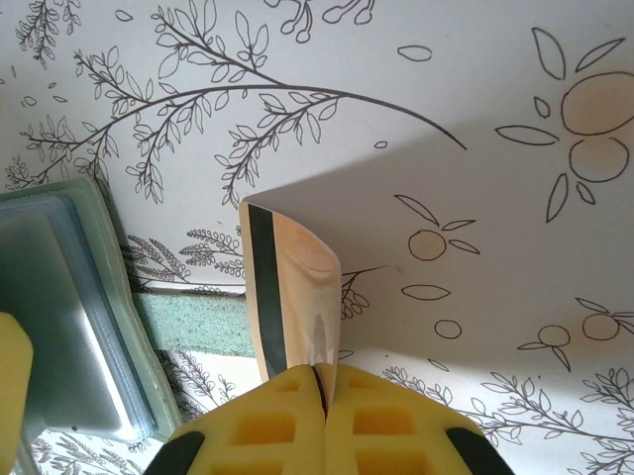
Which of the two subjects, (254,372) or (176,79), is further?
(254,372)

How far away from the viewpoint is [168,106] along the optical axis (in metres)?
0.105

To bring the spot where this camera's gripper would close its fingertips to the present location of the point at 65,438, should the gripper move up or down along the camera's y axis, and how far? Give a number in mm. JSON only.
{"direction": "down", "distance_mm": 69}

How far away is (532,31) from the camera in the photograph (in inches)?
2.76

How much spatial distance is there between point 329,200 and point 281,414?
0.164 feet

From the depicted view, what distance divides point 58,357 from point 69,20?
0.115m

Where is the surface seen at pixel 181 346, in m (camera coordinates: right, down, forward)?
(-0.049, 0.039, 0.137)

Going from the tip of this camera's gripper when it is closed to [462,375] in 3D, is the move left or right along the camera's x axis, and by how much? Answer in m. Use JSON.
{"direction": "right", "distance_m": 0.036}

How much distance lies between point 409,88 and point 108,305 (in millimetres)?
119

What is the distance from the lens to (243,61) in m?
0.093

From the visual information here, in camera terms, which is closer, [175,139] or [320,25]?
[320,25]

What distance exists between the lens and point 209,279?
12.1 cm

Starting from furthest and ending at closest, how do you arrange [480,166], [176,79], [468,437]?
1. [176,79]
2. [480,166]
3. [468,437]

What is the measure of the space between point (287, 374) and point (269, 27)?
78mm

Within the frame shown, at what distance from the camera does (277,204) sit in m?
0.103

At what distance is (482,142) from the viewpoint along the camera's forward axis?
0.260 feet

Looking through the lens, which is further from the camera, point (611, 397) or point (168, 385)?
point (168, 385)

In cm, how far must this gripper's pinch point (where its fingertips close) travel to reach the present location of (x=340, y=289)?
2.3

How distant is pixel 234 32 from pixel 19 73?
82 millimetres

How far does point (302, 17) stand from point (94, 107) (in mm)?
72

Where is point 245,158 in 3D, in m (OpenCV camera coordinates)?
(-0.020, -0.021, 0.102)

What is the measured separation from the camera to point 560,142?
7.4cm

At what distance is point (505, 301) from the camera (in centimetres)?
8.9

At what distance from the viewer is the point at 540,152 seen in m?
0.076

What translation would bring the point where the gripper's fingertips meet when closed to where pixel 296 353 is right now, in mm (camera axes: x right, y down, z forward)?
(-8, -2, 17)

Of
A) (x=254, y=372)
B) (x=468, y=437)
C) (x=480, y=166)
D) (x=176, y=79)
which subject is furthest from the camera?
(x=254, y=372)

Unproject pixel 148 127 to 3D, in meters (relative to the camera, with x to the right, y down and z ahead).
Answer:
(-0.049, -0.032, 0.110)
